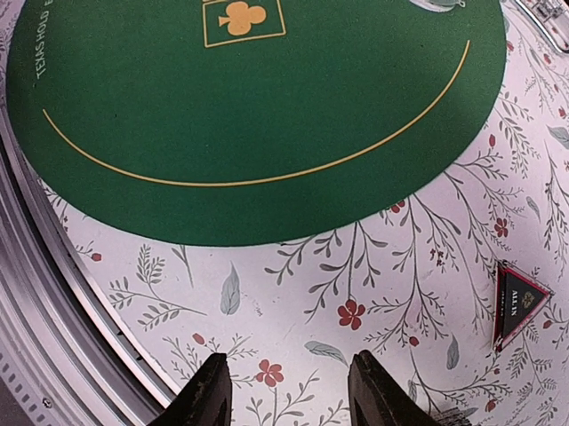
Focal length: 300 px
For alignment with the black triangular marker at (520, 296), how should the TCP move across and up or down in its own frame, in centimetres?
16.7 cm to the right; 4.0 cm down.
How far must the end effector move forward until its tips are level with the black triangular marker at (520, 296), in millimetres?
Around 62 mm.
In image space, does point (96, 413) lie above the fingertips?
No.
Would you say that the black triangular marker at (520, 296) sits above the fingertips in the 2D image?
Yes.
